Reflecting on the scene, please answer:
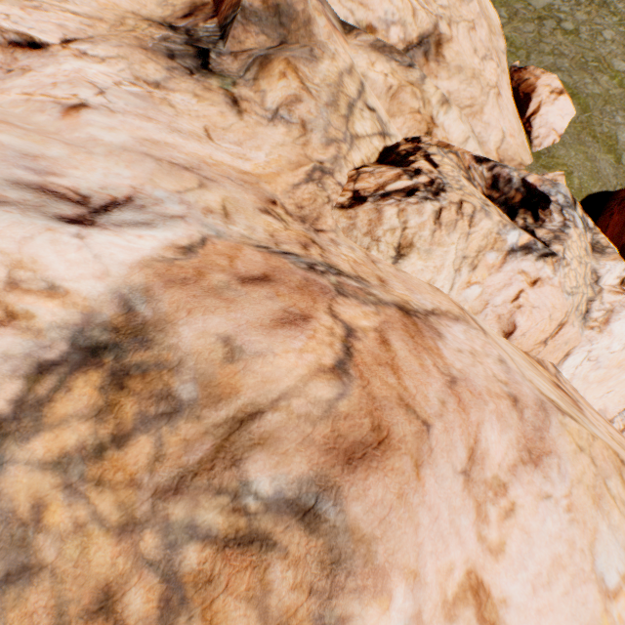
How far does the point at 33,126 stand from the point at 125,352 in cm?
368

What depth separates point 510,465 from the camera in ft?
8.27

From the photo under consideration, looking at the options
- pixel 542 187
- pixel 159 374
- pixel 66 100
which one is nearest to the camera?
pixel 159 374

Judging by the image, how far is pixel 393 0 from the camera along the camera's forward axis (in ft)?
30.6

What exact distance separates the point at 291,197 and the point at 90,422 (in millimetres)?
4500

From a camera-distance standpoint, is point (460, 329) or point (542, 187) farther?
point (542, 187)

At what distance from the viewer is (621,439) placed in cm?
446

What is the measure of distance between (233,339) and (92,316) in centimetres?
110

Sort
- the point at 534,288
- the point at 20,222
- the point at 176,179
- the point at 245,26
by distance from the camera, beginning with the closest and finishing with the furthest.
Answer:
the point at 20,222
the point at 176,179
the point at 534,288
the point at 245,26

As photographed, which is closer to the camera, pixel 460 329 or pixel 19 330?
pixel 19 330

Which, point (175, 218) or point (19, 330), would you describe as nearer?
point (19, 330)

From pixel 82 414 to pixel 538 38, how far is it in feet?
70.2

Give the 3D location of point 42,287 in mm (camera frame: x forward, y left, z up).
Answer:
(2240, 1936, 179)

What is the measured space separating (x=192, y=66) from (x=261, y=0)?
248 centimetres

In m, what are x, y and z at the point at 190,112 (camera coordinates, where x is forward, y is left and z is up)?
(5.86, 2.28, 3.75)

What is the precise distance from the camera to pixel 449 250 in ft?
16.8

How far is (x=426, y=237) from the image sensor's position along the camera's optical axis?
5.14 meters

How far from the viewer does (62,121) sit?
4.06 m

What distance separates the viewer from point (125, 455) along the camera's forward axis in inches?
72.9

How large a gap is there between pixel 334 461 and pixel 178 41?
9.00m

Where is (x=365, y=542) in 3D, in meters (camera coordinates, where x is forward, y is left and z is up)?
(1.67, -0.28, -1.23)

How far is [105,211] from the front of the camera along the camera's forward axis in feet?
9.57

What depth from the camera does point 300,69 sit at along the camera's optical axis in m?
6.59
